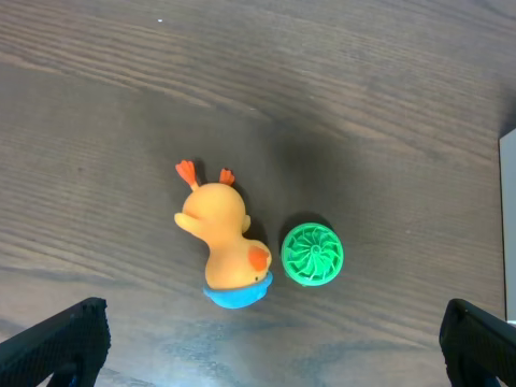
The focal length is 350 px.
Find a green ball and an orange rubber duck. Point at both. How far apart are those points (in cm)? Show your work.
Green ball: pixel (312, 245), depth ≈ 28.6 cm
Orange rubber duck: pixel (214, 219), depth ≈ 27.0 cm
Offset across the image ≈ 8.1 cm
Depth offset = 28.6 − 27.0 = 1.6 cm
Total distance = √(offset across the image² + depth offset²) = √(8.1² + 1.6²) = 8.3 cm
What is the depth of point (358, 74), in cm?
38.0
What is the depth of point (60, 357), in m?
0.076
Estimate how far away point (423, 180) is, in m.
0.346
